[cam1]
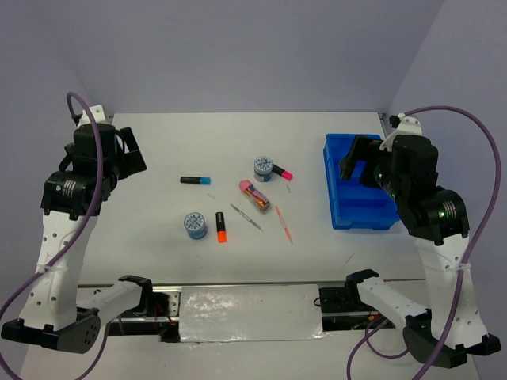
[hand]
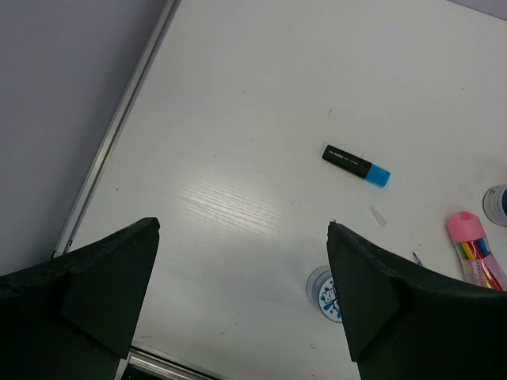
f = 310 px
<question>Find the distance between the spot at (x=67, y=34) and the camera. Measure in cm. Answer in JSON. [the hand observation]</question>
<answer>{"estimate_cm": 38.1}</answer>
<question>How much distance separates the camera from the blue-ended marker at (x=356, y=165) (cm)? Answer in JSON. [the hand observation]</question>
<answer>{"estimate_cm": 47.4}</answer>
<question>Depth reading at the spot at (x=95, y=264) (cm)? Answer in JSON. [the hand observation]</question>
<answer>{"estimate_cm": 9.2}</answer>
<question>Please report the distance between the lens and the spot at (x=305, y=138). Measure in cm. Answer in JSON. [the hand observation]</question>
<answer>{"estimate_cm": 49.2}</answer>
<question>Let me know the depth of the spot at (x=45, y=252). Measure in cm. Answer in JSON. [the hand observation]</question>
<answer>{"estimate_cm": 48.3}</answer>
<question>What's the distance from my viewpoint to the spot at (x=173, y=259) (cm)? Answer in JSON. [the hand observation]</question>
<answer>{"estimate_cm": 46.4}</answer>
